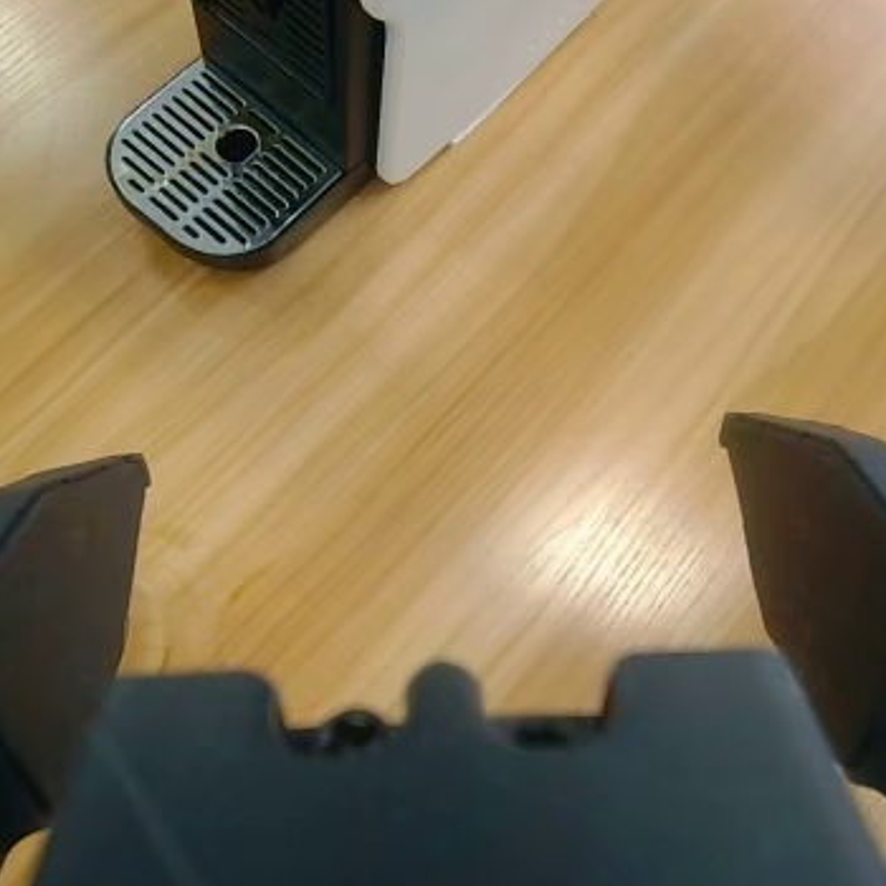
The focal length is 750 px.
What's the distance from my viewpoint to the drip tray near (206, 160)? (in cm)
~32.0 cm

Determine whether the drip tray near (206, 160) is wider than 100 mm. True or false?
False

